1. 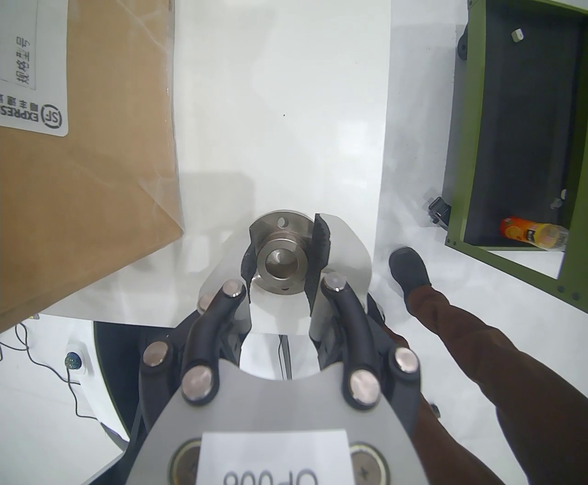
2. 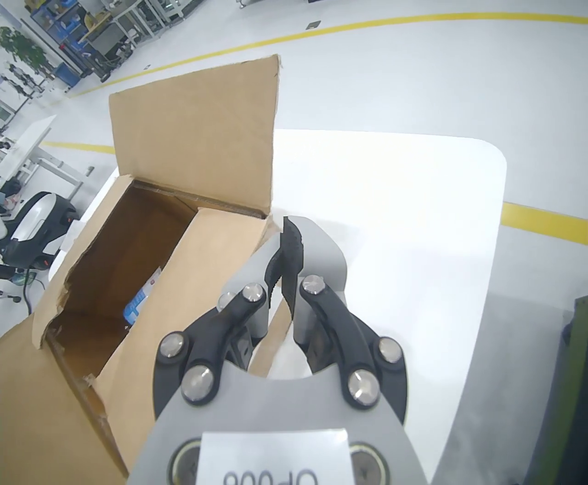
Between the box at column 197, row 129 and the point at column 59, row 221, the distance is 2.44 meters.
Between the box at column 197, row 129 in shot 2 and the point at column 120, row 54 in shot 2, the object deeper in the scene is the point at column 120, row 54 in shot 2.
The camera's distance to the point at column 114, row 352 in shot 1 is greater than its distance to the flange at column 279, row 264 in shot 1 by 0.45 meters.
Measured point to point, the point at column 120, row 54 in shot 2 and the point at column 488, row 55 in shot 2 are 5.57 meters apart.
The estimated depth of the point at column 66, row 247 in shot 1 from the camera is 0.07 meters.
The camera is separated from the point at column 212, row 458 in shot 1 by 0.04 meters.
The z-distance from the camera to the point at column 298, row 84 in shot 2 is 1.57 meters.
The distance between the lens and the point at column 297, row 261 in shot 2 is 0.10 meters.
